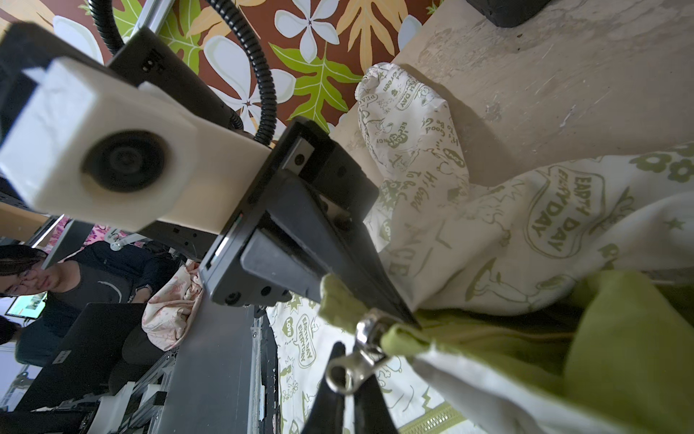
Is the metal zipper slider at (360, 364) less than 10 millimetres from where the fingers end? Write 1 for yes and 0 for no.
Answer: 0
